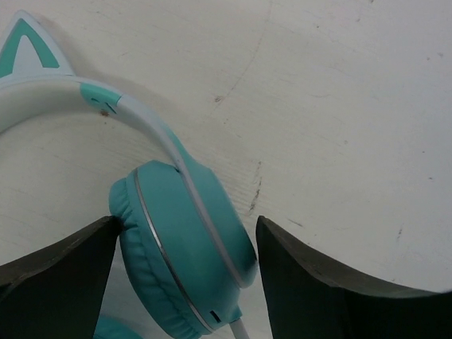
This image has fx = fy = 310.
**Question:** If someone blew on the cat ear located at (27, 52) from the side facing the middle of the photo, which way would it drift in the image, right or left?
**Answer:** left

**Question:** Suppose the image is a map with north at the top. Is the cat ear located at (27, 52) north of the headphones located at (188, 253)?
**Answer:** yes

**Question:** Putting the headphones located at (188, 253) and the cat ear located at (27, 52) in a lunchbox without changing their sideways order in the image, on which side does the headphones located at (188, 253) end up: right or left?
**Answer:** right

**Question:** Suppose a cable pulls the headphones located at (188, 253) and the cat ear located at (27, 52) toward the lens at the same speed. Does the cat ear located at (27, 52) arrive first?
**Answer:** no

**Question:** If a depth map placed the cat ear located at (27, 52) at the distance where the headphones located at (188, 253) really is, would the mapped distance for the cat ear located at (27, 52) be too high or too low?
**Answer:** too low

